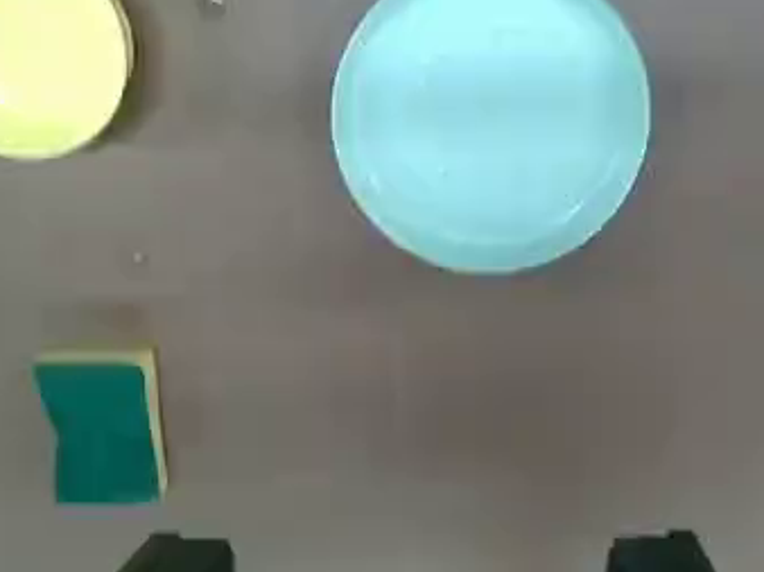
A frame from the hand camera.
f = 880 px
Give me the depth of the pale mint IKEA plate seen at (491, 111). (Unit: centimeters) Measured from the camera, the pale mint IKEA plate seen at (491, 111) is 51.8 centimeters away.
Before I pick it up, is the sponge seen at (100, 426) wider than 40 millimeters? Yep.
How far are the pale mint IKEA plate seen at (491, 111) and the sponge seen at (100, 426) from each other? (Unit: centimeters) The distance separating the pale mint IKEA plate seen at (491, 111) and the sponge seen at (100, 426) is roughly 32.0 centimeters.
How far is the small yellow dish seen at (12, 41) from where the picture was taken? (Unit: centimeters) Looking through the camera, the small yellow dish seen at (12, 41) is about 49.4 centimeters away.
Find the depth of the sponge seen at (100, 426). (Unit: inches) From where the picture was taken, the sponge seen at (100, 426) is about 22.1 inches away.
